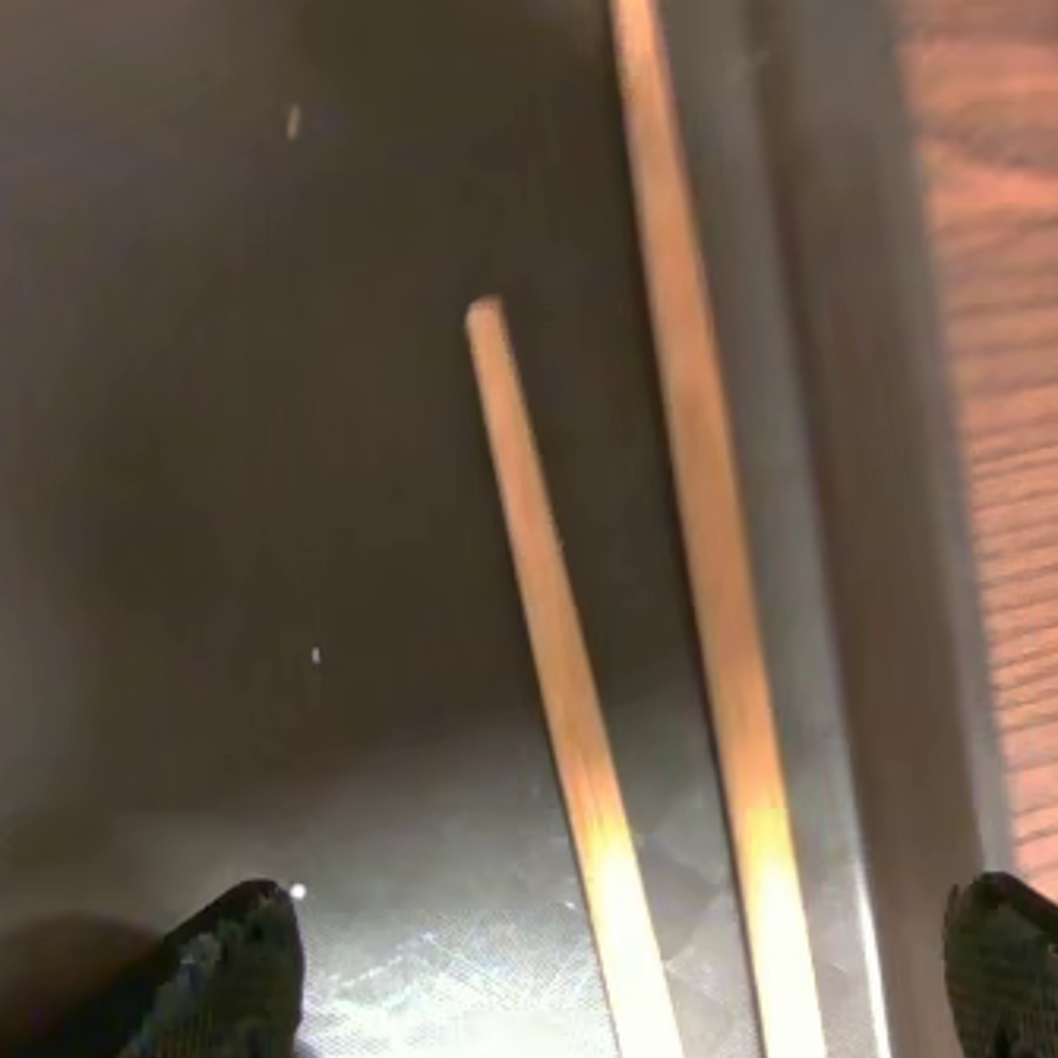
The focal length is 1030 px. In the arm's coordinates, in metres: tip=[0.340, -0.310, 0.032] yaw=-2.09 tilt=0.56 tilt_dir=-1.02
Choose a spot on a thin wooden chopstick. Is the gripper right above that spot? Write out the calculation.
Thin wooden chopstick: at (601, 835)
Going straight down, the gripper lands at: (538, 845)
Error right in the image ~ 0.008 m
Error up in the image ~ 0.000 m
Image right, in the arm's axes = (cos(yaw), sin(yaw)) = (cos(-2.09), sin(-2.09)) = (-0.496, -0.868)
Image up, in the arm's axes = (-sin(yaw), cos(yaw)) = (0.868, -0.496)
Move = error right * image right + error up * image up = 0.008 * (-0.496, -0.868) + 0.000 * (0.868, -0.496) = (-0.004, -0.007) m
Target = tip + move = (0.340, -0.310) + (-0.004, -0.007) = (0.336, -0.317) m
Length of the move = sqrt((-0.004)**2 + (-0.007)**2) = 0.008 m
Lined up (within 0.02 m)? 0.008 < 0.02, so yes
